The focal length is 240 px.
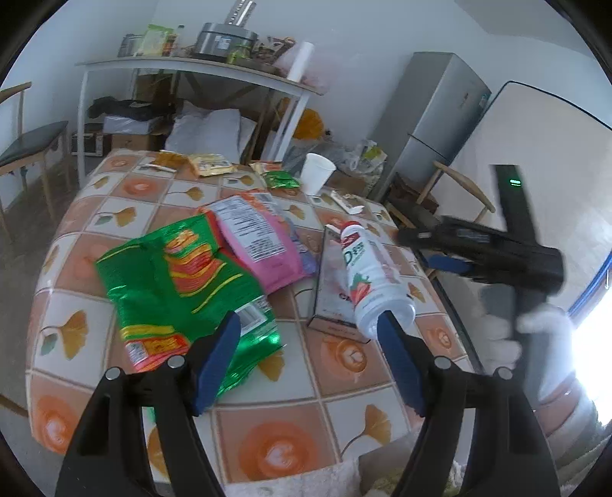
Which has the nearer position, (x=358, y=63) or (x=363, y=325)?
(x=363, y=325)

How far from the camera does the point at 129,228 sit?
0.251m

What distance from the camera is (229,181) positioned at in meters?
0.450

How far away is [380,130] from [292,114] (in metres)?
1.454

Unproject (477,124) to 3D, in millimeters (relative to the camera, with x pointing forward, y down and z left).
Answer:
(1300, -1087, -1402)

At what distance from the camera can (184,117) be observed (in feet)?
3.254

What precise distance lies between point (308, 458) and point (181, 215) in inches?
13.61

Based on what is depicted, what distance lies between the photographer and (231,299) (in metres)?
0.204

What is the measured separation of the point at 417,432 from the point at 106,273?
0.363m

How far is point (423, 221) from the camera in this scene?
102.9cm

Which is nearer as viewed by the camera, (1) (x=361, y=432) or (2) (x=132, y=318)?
(2) (x=132, y=318)

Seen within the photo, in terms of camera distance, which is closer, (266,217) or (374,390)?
(374,390)

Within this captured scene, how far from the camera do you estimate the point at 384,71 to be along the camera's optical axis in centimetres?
158.6

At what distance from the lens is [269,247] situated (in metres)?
0.284

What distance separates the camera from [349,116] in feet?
6.172

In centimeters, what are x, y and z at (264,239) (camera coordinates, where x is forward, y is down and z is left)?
(28.5, -2.1, 5.1)

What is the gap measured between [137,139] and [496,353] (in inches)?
90.50

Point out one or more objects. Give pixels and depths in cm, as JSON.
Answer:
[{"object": "grey fridge", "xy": [432, 110], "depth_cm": 135.4}, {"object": "flat box", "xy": [329, 283], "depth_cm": 30.3}, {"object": "white shelf", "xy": [199, 68], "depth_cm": 60.9}]
